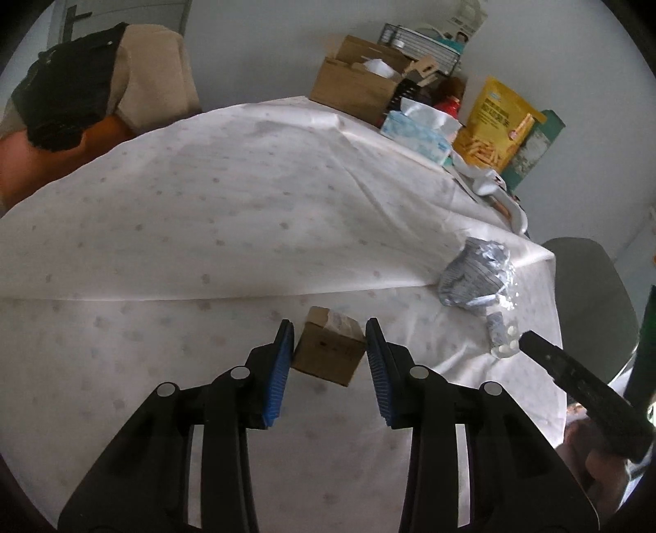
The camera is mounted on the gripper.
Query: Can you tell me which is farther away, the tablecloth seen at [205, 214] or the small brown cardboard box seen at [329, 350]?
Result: The tablecloth
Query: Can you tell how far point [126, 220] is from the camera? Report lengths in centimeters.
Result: Approximately 15.5 cm
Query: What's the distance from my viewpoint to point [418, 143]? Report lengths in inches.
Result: Approximately 16.5 in
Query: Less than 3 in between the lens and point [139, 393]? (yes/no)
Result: No
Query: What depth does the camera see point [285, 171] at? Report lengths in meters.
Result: Approximately 0.260 m
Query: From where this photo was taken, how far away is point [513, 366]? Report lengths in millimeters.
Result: Approximately 202 mm
